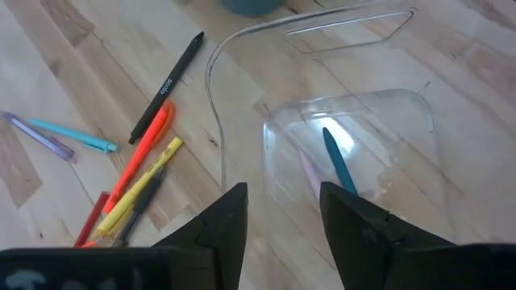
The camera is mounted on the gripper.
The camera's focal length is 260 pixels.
Question: Along the gripper's axis, how far is the teal stick seen at (337, 161) ahead of the jaws?
Answer: 11.6 cm ahead.

Question: For alignment with the teal stick seen at (337, 161), is a rightward move of the end effector required? Yes or no?
Answer: Yes.

